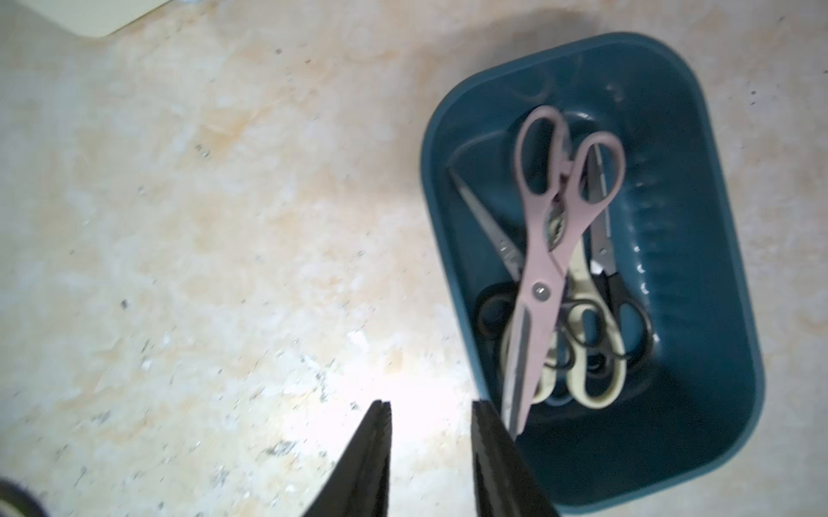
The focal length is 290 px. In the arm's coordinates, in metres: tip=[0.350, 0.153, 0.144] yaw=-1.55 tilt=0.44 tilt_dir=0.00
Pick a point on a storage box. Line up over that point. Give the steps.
Storage box: pixel (699, 250)
Spot straight below the gripper: (425, 318)
Offset right in the image ≈ 0.171 m
Offset up in the image ≈ 0.051 m
Image right, in the arm's axes = (cos(yaw), sin(yaw)) = (cos(-1.55), sin(-1.55)) = (0.021, -1.000)
Image up, in the arm's axes = (-sin(yaw), cos(yaw)) = (1.000, 0.021)
Move = offset right × image right + offset up × image up = 0.171 × (0.021, -1.000) + 0.051 × (1.000, 0.021) = (0.055, -0.170) m
Target = tip + move = (0.350, 0.153) + (0.055, -0.170) = (0.405, -0.017) m
Distance to move = √(0.055² + (-0.170)²) = 0.179 m
Already lined up (within 0.02 m)? 0.179 ≥ 0.02, so no
